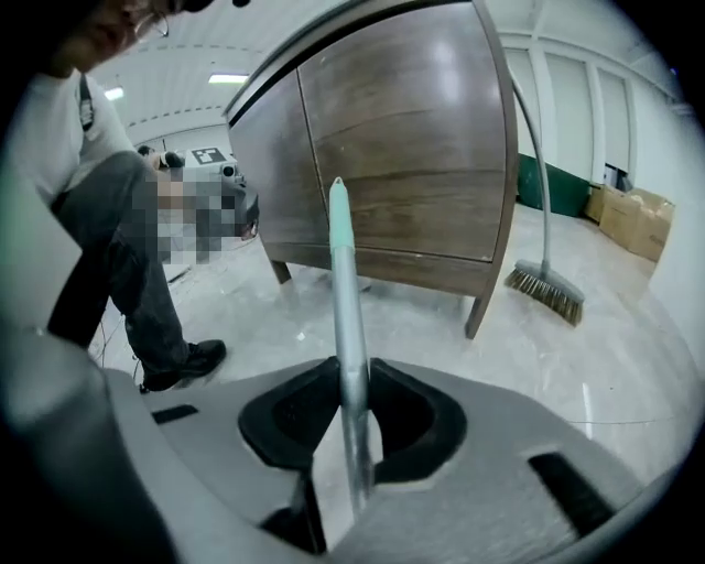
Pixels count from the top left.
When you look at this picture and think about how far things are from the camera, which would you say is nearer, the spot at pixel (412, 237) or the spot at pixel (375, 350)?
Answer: The spot at pixel (412, 237)
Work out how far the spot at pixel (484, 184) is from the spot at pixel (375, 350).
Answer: Approx. 15.6 in
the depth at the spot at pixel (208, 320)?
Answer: Approx. 22.9 in
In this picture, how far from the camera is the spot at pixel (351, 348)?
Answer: Approx. 4.3 in
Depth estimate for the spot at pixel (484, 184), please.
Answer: Approx. 7.7 in
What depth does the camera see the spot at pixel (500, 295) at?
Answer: Approx. 17.1 in
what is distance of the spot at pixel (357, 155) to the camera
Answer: Approx. 10.8 in
